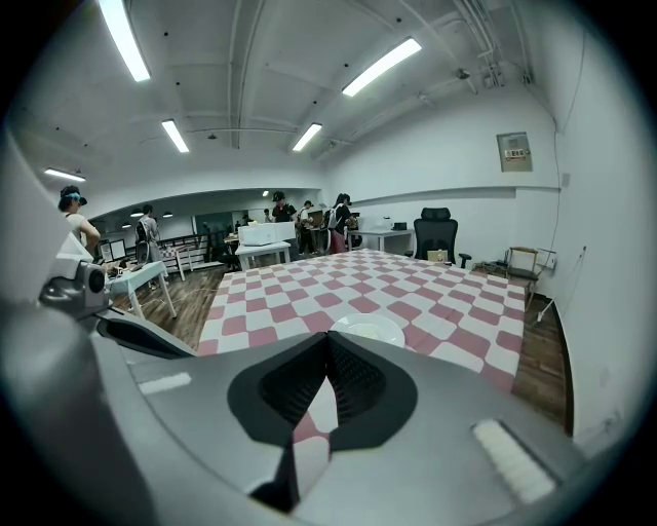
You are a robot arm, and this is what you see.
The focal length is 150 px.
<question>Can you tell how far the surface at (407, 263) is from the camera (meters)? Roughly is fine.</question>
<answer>approx. 0.77 meters</answer>
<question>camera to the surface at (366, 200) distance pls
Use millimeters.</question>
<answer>approx. 3782 millimeters</answer>
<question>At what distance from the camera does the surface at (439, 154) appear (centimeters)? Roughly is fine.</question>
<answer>approx. 200 centimeters</answer>
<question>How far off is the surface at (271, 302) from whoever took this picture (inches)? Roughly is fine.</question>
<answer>approx. 18 inches</answer>
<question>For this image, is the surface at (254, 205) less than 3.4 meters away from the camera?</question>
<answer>no</answer>
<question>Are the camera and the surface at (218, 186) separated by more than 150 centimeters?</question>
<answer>yes</answer>
